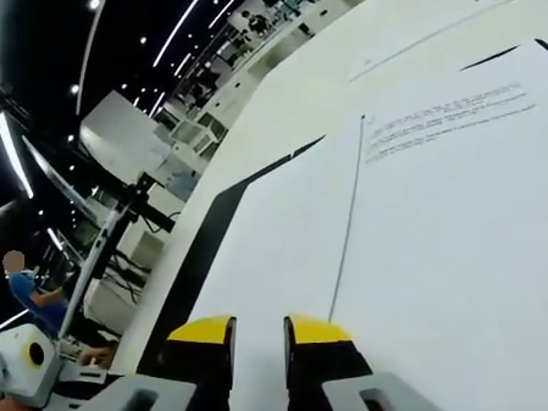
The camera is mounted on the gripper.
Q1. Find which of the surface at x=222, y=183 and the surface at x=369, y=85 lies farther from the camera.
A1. surface at x=222, y=183

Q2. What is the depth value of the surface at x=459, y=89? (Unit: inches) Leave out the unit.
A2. 5.5

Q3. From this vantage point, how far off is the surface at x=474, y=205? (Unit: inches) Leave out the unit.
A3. 3.8

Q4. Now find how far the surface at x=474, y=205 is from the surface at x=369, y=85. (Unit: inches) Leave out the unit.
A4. 8.6

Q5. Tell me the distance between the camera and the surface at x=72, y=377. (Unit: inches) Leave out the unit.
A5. 6.2

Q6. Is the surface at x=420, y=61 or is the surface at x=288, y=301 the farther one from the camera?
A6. surface at x=420, y=61

